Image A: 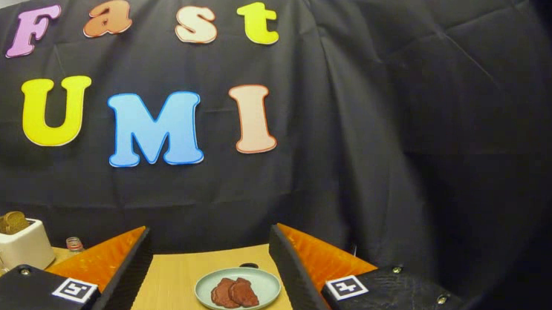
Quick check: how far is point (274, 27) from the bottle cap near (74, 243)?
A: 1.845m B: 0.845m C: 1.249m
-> C
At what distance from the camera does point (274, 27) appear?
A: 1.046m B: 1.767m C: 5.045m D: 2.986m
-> A
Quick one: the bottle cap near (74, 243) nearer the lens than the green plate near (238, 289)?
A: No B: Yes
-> B
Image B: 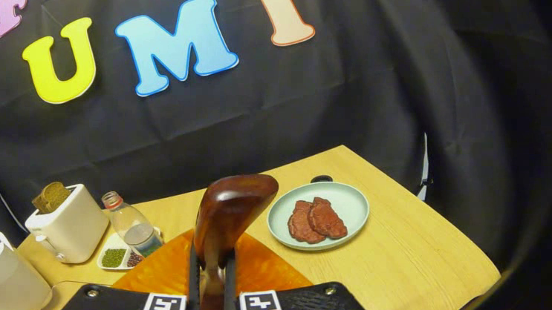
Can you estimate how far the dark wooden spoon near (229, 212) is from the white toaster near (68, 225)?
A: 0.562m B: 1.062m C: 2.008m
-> A
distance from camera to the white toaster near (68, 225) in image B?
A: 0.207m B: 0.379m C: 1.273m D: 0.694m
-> B
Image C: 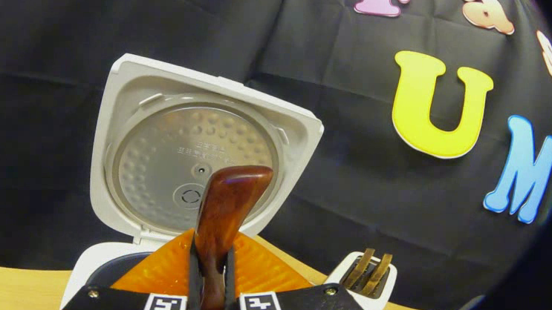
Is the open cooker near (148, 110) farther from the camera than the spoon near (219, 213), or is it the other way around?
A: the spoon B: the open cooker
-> B
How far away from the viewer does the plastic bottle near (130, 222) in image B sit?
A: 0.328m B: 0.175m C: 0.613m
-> A
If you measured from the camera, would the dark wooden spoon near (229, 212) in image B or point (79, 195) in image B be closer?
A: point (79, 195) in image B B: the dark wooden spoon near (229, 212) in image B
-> B
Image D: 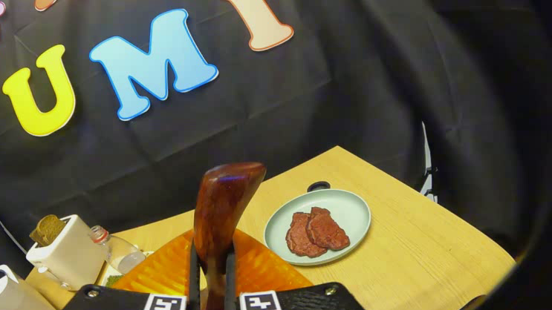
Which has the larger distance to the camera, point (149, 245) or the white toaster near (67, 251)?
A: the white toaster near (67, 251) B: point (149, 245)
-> B
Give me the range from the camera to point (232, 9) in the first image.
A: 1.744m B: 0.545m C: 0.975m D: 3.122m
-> C
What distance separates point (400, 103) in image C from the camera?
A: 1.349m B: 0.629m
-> B
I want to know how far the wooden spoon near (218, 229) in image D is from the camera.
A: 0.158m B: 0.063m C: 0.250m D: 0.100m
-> D
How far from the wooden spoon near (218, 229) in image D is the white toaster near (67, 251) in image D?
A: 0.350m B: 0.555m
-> B
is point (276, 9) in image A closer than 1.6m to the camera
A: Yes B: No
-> A
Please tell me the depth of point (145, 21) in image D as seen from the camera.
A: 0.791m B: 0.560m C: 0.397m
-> B
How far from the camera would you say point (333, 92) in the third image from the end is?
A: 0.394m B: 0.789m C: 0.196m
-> B
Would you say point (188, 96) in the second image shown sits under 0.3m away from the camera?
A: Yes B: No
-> B
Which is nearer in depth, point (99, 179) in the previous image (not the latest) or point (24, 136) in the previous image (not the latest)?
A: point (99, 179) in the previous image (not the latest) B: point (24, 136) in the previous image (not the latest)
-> A
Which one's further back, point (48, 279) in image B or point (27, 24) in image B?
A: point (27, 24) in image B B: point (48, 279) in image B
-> A
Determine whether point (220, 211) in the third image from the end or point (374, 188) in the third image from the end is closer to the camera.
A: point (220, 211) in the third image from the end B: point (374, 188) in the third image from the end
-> A
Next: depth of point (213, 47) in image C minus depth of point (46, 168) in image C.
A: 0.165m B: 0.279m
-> B
